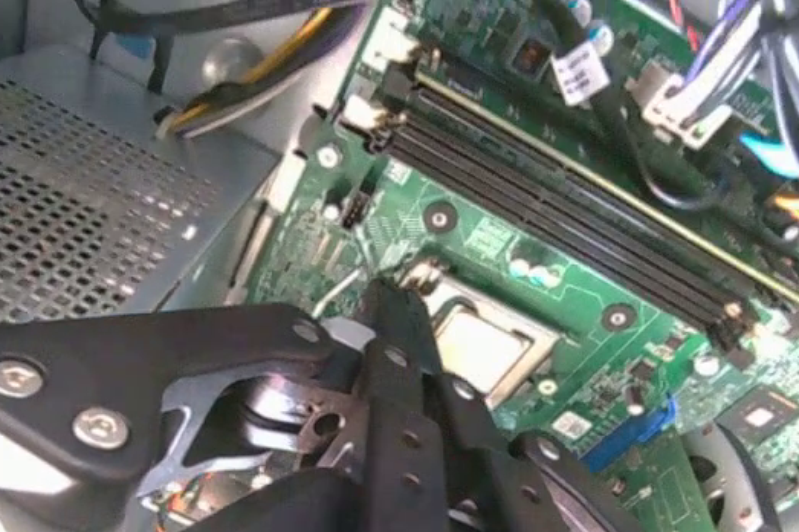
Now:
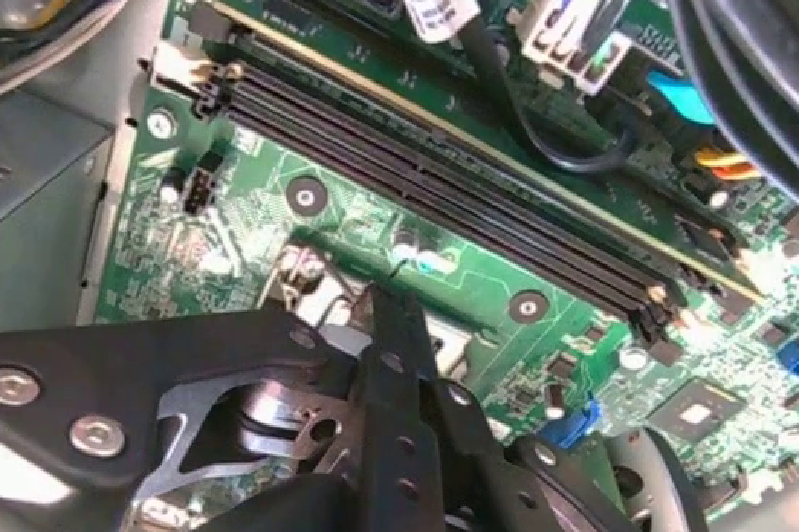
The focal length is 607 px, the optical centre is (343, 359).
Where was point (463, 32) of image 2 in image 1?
[595, 97]
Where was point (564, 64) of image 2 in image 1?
[675, 126]
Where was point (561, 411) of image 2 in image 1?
[641, 409]
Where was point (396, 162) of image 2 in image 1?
[521, 194]
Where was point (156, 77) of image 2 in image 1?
[339, 121]
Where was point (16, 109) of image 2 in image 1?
[213, 140]
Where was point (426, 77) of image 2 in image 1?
[562, 130]
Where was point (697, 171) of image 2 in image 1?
[776, 210]
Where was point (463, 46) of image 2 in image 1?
[592, 107]
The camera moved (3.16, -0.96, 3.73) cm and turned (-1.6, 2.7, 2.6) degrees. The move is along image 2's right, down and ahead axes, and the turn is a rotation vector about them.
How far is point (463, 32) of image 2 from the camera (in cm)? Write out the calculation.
In image 1: (595, 97)
Lens distortion: small
Corrected for the turn = (595, 97) rotated by (1.6, -2.7, -2.6) degrees = (553, 71)
Disparity in x = 553 - 463 = 90 px
Pixels from centre = 553 - 343 = 210 px
Depth = (focal length × move right - pixels from centre × move ahead) / disparity = (607 × 3.16 - 210 × 3.73) / 90 = (1918.12 - 783.3) / 90 = 1134.82 / 90 = 12.6 cm
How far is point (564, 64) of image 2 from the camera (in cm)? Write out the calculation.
In image 1: (675, 126)
Lens distortion: small
Corrected for the turn = (675, 126) rotated by (1.6, -2.7, -2.6) degrees = (631, 98)
Disparity in x = 631 - 564 = 67 px
Pixels from centre = 631 - 343 = 288 px
Depth = (focal length × move right - pixels from centre × move ahead) / disparity = (607 × 3.16 - 288 × 3.73) / 67 = (1918.12 - 1074.24) / 67 = 843.88 / 67 = 12.6 cm
